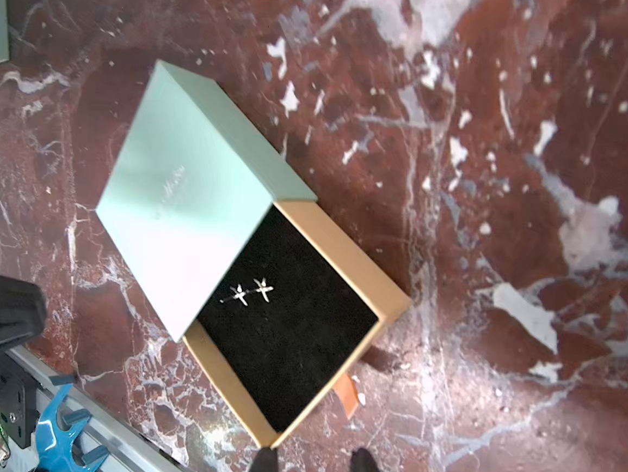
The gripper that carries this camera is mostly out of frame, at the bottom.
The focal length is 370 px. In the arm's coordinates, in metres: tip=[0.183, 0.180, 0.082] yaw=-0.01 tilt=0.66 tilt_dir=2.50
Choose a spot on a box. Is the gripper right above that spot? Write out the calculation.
Box: pixel (254, 277)
Where the gripper would land: (406, 364)
Gap right in the picture ~ -0.066 m
Gap up in the picture ~ 0.032 m
Picture right, in the arm's axes = (cos(yaw), sin(yaw)) = (cos(-0.01), sin(-0.01)) = (1.000, -0.010)
Picture up, in the arm's axes = (-sin(yaw), cos(yaw)) = (0.010, 1.000)
Move = gap right * picture right + gap up * picture up = -0.066 * (1.000, -0.010) + 0.032 * (0.010, 1.000) = (-0.066, 0.033) m
New position = tip + move = (0.183, 0.180) + (-0.066, 0.033) = (0.117, 0.213) m
Distance to move = sqrt((-0.066)**2 + 0.033**2) = 0.074 m
Lined up (within 0.02 m)? 0.074 >= 0.02, so no
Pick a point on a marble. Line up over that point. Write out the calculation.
Marble: pixel (559, 122)
Where the gripper would land: (406, 364)
Gap right in the picture ~ 0.050 m
Gap up in the picture ~ 0.090 m
Picture right, in the arm's axes = (cos(yaw), sin(yaw)) = (cos(-0.01), sin(-0.01)) = (1.000, -0.010)
Picture up, in the arm's axes = (-sin(yaw), cos(yaw)) = (0.010, 1.000)
Move = gap right * picture right + gap up * picture up = 0.050 * (1.000, -0.010) + 0.090 * (0.010, 1.000) = (0.051, 0.089) m
New position = tip + move = (0.183, 0.180) + (0.051, 0.089) = (0.234, 0.269) m
Distance to move = sqrt(0.051**2 + 0.089**2) = 0.103 m
Lined up already (within 0.02 m)? 0.103 >= 0.02, so no
